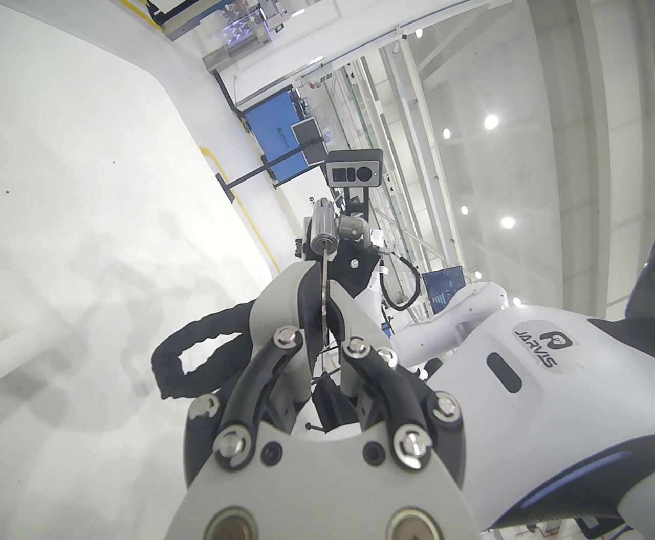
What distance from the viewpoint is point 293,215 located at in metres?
4.43

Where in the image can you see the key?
(325, 279)

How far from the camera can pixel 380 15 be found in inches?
119.77

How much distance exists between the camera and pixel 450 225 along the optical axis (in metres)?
5.06

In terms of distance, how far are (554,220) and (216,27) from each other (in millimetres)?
5881

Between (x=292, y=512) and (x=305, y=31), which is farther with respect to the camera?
(x=305, y=31)

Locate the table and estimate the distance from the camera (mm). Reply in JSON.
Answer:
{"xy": [77, 178], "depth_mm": 272}

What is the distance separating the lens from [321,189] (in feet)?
13.93

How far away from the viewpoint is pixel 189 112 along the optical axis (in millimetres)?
2374

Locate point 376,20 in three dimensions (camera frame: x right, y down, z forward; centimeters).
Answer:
(73.4, -353.4, 306.9)

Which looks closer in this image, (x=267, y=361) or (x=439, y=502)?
(x=439, y=502)

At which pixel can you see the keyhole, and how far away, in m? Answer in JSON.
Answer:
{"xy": [323, 244], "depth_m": 0.164}

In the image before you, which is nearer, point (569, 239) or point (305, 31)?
point (305, 31)

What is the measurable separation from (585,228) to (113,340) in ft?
18.85

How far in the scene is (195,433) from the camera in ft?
0.21

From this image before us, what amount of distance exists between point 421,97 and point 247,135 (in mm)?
3117

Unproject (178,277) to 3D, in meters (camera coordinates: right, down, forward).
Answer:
(-0.227, -0.004, 0.381)

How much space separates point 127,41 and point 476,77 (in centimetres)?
455.1

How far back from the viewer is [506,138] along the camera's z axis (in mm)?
3700

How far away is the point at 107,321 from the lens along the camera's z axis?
0.817 ft
